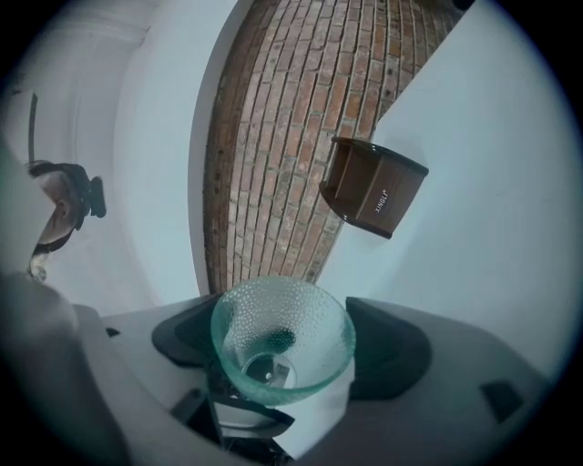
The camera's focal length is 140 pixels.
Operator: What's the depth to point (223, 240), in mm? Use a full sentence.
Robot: The z-distance from the camera to point (223, 240) is 754 millimeters.
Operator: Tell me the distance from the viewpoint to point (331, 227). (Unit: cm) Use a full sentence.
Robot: The depth of point (331, 227) is 53.1 centimeters.
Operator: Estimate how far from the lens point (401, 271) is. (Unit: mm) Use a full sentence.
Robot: The camera sees point (401, 271) at a depth of 120 millimeters.
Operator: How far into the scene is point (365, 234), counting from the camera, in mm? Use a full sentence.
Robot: Point (365, 234) has a depth from the camera of 260 millimeters.
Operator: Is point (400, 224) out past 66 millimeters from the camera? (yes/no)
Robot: yes
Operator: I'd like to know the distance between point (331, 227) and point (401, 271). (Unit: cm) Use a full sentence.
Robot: The distance separating point (331, 227) and point (401, 271) is roughly 42.0 centimeters.
